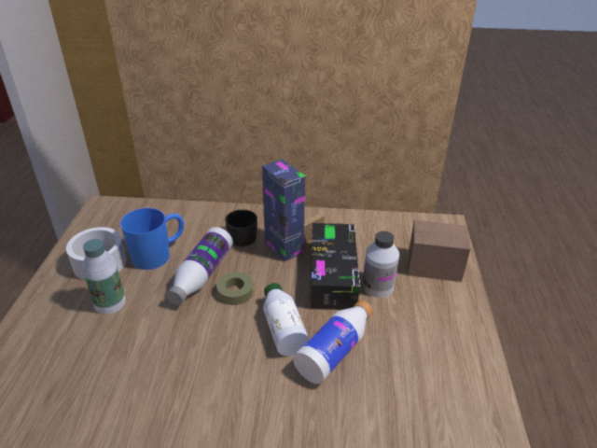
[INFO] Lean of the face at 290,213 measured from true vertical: 0 degrees
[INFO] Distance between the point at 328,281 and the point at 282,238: 0.140 meters
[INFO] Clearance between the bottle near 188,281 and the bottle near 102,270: 0.075 meters
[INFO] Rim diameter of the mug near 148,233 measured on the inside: 0.075 meters
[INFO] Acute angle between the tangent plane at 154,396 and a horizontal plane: 0 degrees
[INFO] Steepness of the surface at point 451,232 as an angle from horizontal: 0 degrees
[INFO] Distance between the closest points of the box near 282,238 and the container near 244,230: 0.015 meters
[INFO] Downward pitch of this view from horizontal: 37 degrees
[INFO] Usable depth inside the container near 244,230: 0.039 meters
